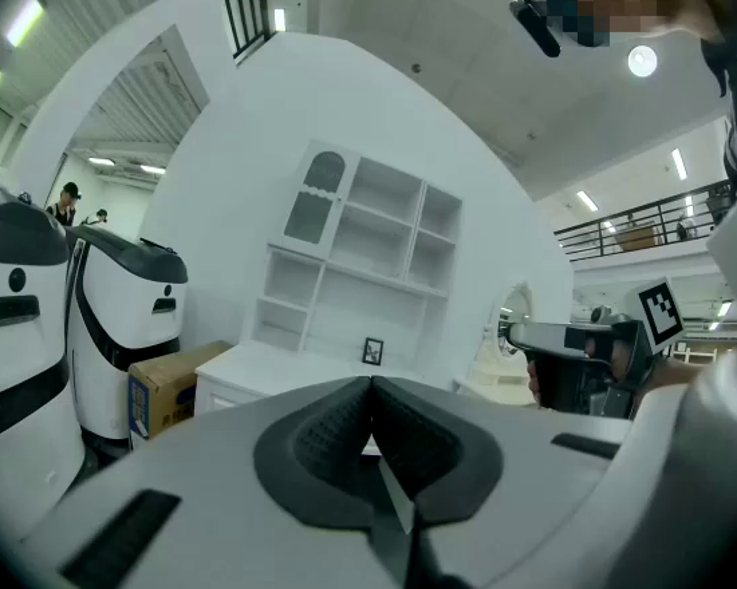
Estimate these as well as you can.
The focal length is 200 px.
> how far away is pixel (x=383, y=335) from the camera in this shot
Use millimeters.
1378 mm
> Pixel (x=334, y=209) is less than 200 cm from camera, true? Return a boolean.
True
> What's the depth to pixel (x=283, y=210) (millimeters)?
980 mm
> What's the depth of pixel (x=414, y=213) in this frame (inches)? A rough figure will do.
46 in
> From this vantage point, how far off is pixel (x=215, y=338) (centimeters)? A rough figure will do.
115 cm
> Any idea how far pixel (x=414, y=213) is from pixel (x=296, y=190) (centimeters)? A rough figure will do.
71 cm
